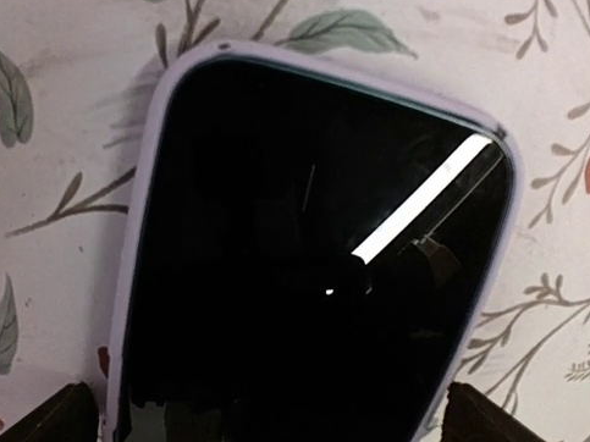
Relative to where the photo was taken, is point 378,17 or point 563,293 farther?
point 563,293

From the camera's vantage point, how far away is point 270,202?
8.1 centimetres

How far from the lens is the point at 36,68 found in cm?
7.1

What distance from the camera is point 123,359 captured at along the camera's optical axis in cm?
8.7

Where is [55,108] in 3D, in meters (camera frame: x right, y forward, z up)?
(-0.049, 0.074, 0.023)

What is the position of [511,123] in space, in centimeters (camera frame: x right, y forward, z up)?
(5.0, 8.6, 2.2)

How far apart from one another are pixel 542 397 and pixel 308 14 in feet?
0.428

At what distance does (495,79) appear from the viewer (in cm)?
8.3

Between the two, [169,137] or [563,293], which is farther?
[563,293]

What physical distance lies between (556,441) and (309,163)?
0.457 feet

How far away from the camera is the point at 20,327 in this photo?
0.086 metres

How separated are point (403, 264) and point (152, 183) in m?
0.055

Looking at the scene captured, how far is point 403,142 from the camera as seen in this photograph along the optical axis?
8.1cm

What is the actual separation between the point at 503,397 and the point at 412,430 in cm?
3.2

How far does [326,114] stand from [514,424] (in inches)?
2.96

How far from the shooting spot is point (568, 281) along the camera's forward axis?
0.100m

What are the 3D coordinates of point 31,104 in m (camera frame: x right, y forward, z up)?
(-0.055, 0.073, 0.024)

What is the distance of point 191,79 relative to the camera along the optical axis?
73 millimetres

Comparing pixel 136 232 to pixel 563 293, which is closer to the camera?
pixel 136 232

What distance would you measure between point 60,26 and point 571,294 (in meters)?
0.146

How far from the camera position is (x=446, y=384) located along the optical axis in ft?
0.328
